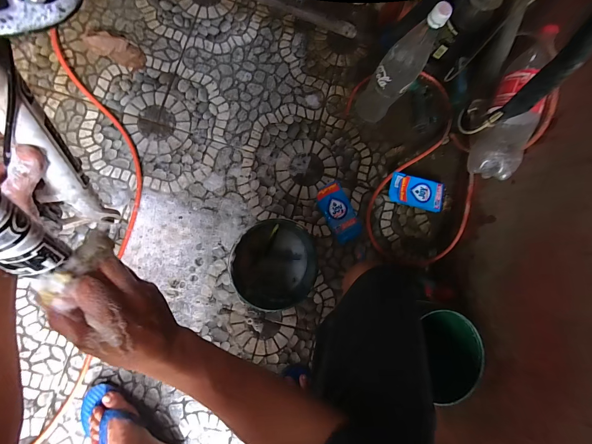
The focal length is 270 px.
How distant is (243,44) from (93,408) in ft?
3.092

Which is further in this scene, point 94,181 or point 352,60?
point 352,60

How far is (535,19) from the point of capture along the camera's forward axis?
0.633 metres

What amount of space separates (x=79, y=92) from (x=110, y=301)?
68.7 centimetres

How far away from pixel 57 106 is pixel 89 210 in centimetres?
49.1

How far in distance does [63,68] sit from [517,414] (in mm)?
1189

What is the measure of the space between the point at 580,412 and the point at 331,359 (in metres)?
0.329

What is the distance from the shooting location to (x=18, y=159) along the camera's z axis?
26.3 cm

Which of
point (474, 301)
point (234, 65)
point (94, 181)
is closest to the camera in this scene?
point (474, 301)

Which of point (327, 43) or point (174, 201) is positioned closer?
point (174, 201)

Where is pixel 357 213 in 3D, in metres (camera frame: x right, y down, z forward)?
(0.164, -0.023, 0.731)

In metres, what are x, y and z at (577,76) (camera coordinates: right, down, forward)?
(0.507, -0.263, 0.494)

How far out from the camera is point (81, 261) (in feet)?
0.833

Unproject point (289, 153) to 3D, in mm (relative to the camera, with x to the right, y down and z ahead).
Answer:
(-18, -182, 731)

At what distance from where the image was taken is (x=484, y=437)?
1.630 feet

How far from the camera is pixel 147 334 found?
0.901 ft

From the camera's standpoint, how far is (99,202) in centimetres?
39.4

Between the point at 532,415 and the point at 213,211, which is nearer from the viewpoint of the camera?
the point at 532,415

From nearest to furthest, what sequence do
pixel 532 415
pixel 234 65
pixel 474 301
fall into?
1. pixel 532 415
2. pixel 474 301
3. pixel 234 65

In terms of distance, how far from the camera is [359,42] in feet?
2.555

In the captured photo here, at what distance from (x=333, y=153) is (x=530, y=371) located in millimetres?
595

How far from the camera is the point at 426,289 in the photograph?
2.021ft

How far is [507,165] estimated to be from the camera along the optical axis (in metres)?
0.545
